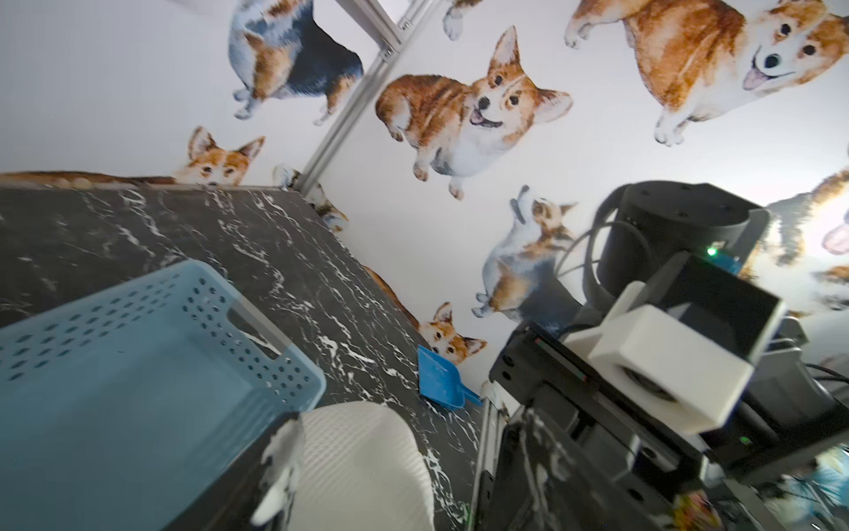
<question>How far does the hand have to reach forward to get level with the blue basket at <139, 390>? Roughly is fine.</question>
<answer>approximately 0.15 m</answer>
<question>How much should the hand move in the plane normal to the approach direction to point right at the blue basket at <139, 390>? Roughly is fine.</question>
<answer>0.28 m left, 0.16 m down</answer>
